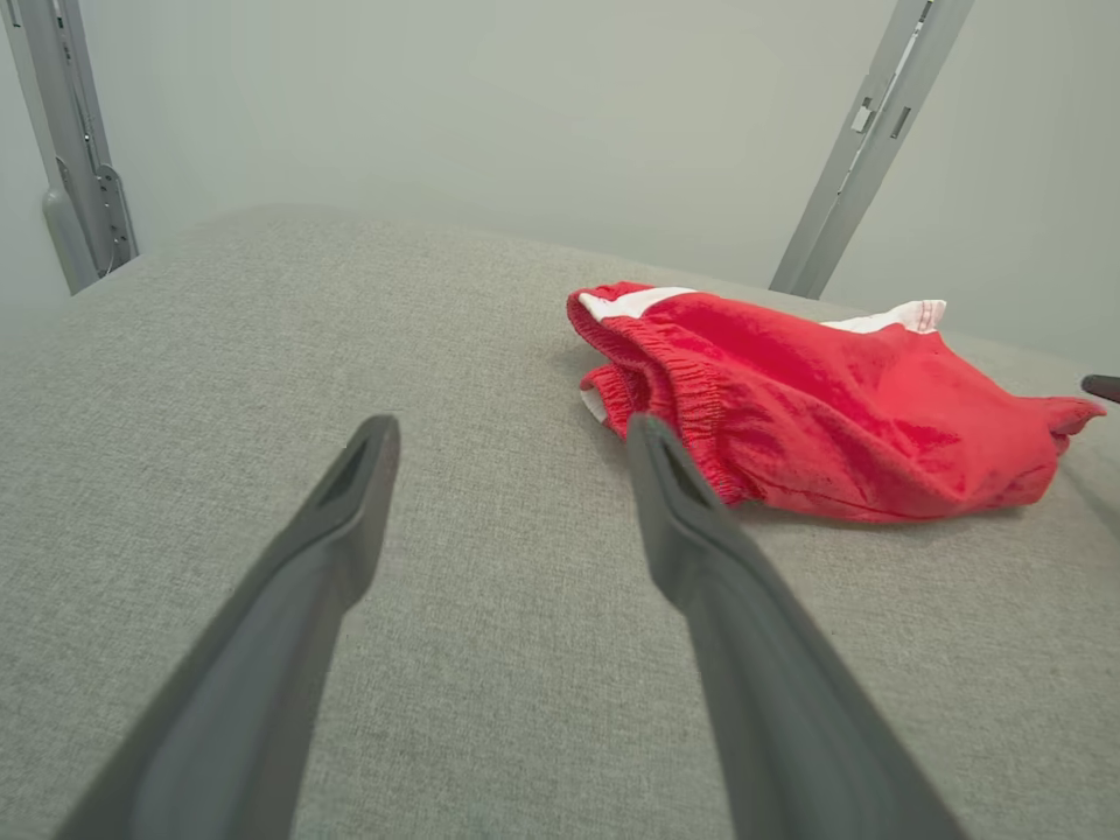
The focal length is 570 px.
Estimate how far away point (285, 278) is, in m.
0.381
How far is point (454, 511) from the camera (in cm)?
24.3
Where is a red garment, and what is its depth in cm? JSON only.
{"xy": [840, 424], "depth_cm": 23.5}
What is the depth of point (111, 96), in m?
0.765
